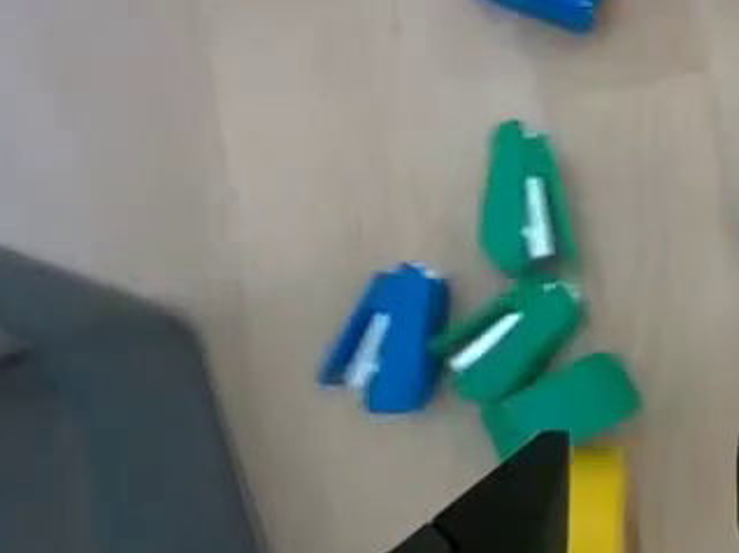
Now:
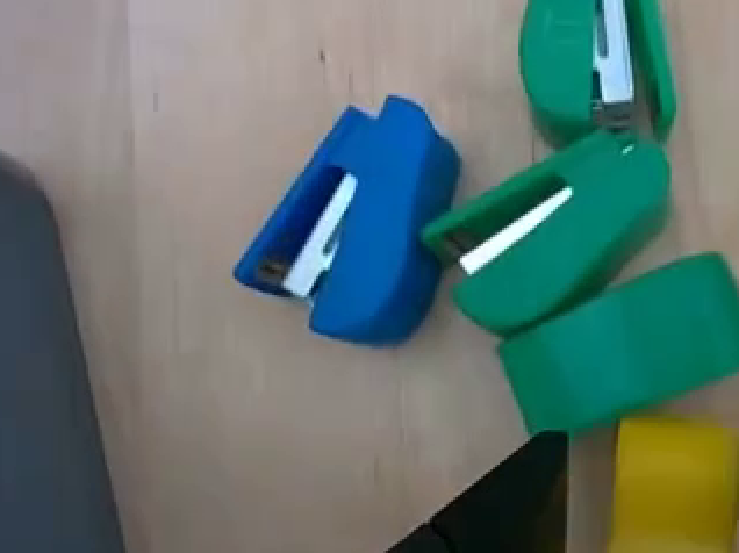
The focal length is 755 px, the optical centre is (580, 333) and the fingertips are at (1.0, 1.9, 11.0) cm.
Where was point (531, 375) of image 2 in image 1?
[501, 430]
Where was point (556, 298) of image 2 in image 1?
[514, 381]
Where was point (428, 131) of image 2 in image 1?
[428, 281]
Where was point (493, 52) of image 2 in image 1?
[466, 214]
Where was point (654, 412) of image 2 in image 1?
[585, 446]
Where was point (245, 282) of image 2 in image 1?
[322, 380]
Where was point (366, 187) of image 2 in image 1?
[393, 319]
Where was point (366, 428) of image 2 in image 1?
[407, 473]
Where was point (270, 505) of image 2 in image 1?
[351, 523]
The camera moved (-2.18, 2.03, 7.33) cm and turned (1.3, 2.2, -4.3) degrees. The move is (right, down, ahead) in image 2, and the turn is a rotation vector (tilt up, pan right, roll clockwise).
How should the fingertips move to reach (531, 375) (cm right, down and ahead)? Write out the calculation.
Match in image 1: (501, 430)
Lens distortion: small
With the camera's turn undone = (501, 430) rotated by (-1.3, -2.2, 4.3) degrees = (464, 441)
Shift in x = 464 - 531 = -67 px
Pixels from centre = 464 - 580 = -116 px
Depth = (focal length · move right - pixels from centre · move ahead) / shift = (755 · (-2.18) - (-116) · 7.33) / (-67) = (-1645.9 - (-850.28)) / (-67) = -795.62 / (-67) = 11.9 cm
Right of the camera = (x - centre x) · depth / focal length = (531 - 580) · 11.9 / 755 = -0.8 cm
Down from the camera = (y - centre y) · depth / focal length = (375 - 333) · 11.9 / 755 = 0.7 cm
Offset = (right, down, depth) - fingertips = (-0.8, 0.7, 11.9) - (1.0, 1.9, 11.0) = (-1.8, -1.2, 0.9) cm
Between the fingers? maybe
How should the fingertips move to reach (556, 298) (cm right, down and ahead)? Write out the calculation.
Match in image 1: (514, 381)
Lens distortion: small
With the camera's turn undone = (514, 381) rotated by (-1.3, -2.2, 4.3) degrees = (480, 392)
Shift in y = 392 - 298 = 94 px
Pixels from centre = 392 - 333 = 59 px
Depth = (focal length · move down - pixels from centre · move ahead) / shift = (755 · 2.03 - 59 · 7.33) / 94 = (1532.65 - 432.47) / 94 = 1100.18 / 94 = 11.7 cm
Right of the camera = (x - centre x) · depth / focal length = (556 - 580) · 11.7 / 755 = -0.4 cm
Down from the camera = (y - centre y) · depth / focal length = (298 - 333) · 11.7 / 755 = -0.5 cm
Offset = (right, down, depth) - fingertips = (-0.4, -0.5, 11.7) - (1.0, 1.9, 11.0) = (-1.4, -2.4, 0.7) cm
Between the fingers? no
